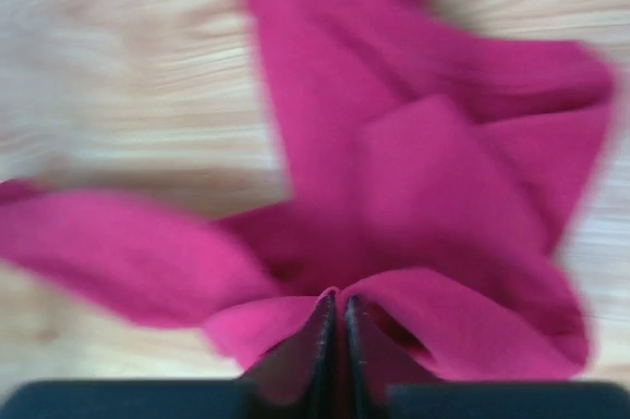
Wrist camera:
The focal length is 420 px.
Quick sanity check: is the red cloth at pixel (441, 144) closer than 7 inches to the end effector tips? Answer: Yes
